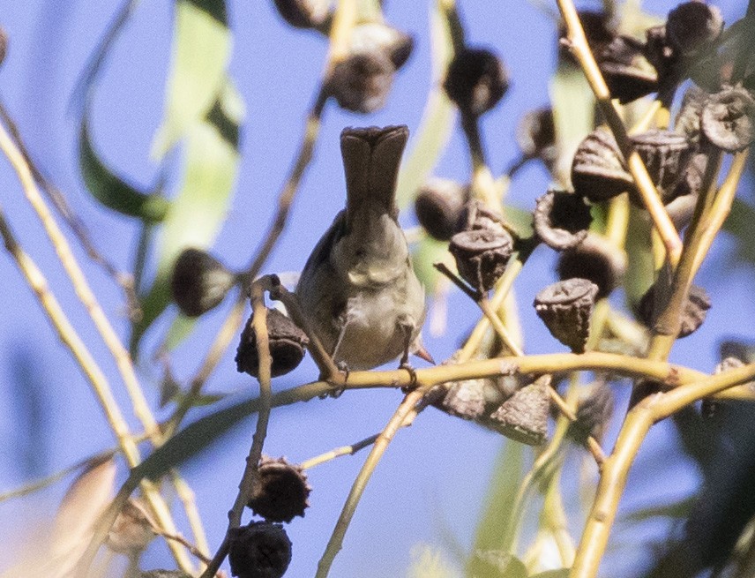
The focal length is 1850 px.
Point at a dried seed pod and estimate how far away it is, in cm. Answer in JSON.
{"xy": [568, 311], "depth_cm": 50.6}
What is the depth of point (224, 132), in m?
0.687
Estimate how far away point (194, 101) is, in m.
0.675
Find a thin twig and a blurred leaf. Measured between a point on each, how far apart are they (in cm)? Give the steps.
Thin twig: pixel (339, 452), depth ≈ 51.0 cm
Blurred leaf: pixel (198, 197), depth ≈ 66.9 cm
Difference in the image plane ≈ 9.5 cm
Depth difference = 66.9 - 51.0 = 15.9 cm
Total distance = sqrt(difference in the image plane^2 + depth difference^2) = sqrt(9.5^2 + 15.9^2) = 18.5 cm
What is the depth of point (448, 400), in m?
0.526
